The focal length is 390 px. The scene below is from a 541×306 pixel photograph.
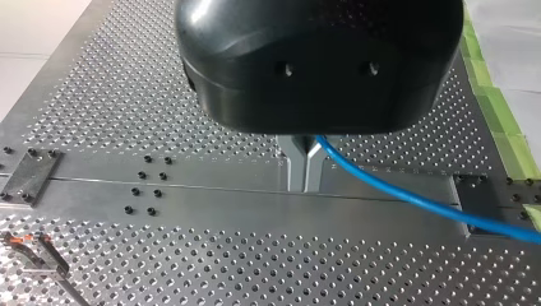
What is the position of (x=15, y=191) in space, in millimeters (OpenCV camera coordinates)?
(-353, 37, 529)

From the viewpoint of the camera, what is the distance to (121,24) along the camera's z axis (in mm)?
814

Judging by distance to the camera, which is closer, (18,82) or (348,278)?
(348,278)

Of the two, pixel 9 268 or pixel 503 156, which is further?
pixel 503 156

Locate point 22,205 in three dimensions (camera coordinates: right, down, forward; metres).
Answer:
(-0.336, 0.054, 0.517)

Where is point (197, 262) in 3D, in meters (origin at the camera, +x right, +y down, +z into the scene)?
(-0.095, 0.118, 0.473)

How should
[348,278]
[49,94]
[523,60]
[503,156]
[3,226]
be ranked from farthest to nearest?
[523,60] → [49,94] → [503,156] → [3,226] → [348,278]

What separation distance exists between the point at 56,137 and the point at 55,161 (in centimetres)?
5.6

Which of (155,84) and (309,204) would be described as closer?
(309,204)

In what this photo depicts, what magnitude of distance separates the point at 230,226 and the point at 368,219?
7.20 inches

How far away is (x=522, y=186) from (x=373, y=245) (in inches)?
9.67

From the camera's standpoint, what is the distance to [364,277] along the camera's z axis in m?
0.465

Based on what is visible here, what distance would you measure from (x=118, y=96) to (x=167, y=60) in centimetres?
12.4

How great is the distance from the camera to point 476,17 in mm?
863

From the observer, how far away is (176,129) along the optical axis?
62.0 cm

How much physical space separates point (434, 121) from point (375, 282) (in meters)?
0.310

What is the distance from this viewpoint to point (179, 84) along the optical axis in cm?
69.3

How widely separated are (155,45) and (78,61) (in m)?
0.144

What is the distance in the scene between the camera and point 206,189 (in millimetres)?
545

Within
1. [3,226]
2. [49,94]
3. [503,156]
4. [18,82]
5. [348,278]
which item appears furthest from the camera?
[18,82]

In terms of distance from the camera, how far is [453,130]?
0.629 m

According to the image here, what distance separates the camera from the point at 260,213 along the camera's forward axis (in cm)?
52.1

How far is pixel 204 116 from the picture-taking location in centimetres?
64.1
